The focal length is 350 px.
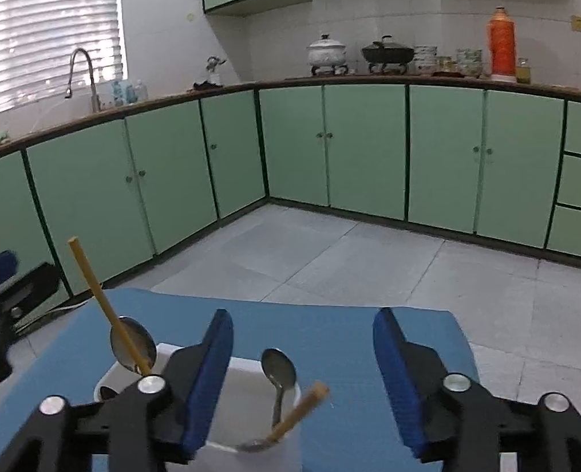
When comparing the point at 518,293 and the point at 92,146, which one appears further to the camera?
the point at 92,146

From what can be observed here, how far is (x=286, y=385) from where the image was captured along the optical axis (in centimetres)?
22.0

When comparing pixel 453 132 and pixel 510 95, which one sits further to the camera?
pixel 453 132

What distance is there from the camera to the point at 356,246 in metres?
1.678

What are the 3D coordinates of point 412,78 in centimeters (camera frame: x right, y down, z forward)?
(54.8, -70.5, 140.4)

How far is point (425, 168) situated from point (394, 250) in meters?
0.417

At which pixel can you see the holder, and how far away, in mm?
(245,460), 182 mm

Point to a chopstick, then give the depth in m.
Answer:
(299, 411), 0.138 m

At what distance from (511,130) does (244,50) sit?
2085 millimetres

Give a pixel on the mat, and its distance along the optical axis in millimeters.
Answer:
[359, 409], 327 millimeters

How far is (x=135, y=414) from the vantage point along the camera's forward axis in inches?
2.70

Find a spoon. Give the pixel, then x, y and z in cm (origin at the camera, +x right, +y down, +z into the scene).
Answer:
(142,337), at (-11.5, 7.9, 25.0)

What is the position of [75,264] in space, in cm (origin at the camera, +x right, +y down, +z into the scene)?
(-94.4, 13.2, 133.5)

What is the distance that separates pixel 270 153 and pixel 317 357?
6.073 ft

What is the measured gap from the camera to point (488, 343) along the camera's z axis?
0.993 m

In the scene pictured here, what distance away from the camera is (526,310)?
108.9 cm

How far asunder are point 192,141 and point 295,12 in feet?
4.298

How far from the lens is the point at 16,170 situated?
1043 millimetres

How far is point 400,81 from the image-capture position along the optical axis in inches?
56.87

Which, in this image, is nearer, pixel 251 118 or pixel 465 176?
pixel 465 176

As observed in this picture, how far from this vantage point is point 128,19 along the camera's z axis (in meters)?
1.692
